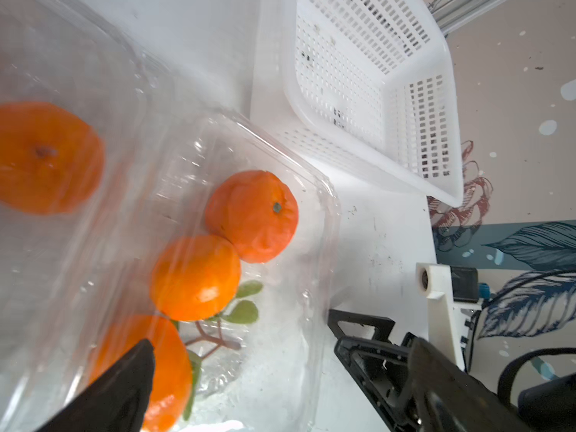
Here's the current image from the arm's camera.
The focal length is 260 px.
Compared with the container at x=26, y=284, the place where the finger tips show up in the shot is lower.
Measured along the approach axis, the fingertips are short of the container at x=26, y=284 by 0.056m.
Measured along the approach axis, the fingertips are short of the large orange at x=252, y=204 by 0.116m.
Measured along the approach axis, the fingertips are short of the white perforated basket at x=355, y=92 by 0.387m.
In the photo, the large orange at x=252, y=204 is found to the left of the gripper.
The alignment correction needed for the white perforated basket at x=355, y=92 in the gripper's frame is 0.121m right and 0.049m up.
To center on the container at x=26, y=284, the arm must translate left.
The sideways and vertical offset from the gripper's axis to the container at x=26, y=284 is 0.153m left and 0.023m down.
